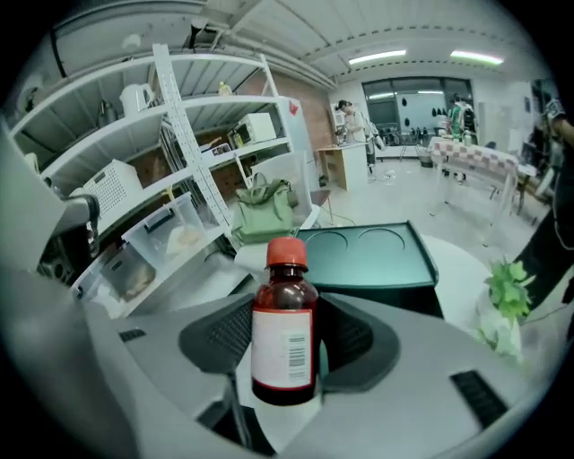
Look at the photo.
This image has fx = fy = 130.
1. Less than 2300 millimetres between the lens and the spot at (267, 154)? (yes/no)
Yes
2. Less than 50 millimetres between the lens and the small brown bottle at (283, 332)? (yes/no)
No
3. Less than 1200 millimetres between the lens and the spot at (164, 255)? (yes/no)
Yes
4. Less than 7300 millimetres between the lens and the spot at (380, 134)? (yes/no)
Yes
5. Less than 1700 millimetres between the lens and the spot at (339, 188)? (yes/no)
No
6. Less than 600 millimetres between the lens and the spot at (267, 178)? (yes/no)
No
